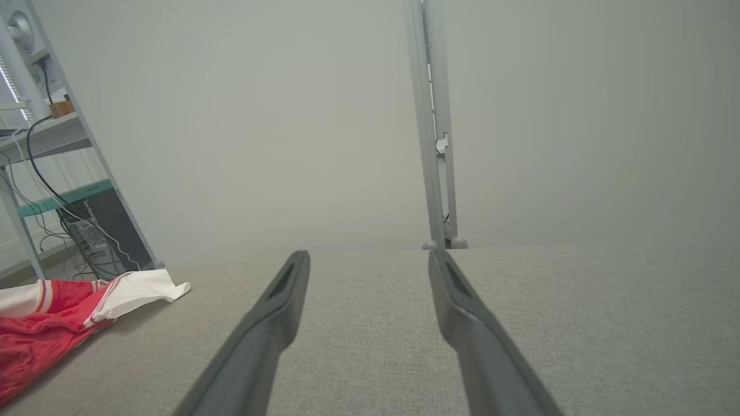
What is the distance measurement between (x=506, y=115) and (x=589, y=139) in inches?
6.54

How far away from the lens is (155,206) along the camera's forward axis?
0.891 m

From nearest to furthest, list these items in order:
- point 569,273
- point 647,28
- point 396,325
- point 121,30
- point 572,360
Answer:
1. point 572,360
2. point 396,325
3. point 569,273
4. point 647,28
5. point 121,30

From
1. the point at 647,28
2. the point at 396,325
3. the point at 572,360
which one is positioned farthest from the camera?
the point at 647,28

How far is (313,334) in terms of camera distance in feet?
0.966

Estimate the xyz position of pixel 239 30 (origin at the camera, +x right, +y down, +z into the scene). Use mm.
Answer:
(-291, -395, 672)

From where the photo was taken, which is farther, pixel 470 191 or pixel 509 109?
pixel 470 191

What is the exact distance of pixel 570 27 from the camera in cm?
54.2

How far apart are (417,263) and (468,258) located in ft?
0.236

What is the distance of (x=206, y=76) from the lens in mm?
720

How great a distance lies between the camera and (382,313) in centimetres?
30.9

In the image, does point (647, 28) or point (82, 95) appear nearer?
point (647, 28)

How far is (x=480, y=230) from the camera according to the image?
28.24 inches

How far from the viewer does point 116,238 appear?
1369 mm

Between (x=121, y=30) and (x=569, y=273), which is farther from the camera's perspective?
(x=121, y=30)

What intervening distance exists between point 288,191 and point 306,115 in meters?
0.201

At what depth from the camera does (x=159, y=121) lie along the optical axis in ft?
2.574

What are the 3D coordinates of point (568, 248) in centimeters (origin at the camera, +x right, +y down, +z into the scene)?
(26.7, 5.5, 39.0)

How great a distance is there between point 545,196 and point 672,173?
0.229 meters

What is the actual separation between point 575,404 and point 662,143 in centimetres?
61.4

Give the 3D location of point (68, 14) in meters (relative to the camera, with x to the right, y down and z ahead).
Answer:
(-0.767, -0.497, 0.724)

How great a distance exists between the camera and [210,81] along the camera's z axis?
72.3 cm

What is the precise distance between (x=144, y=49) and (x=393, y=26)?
61.3cm
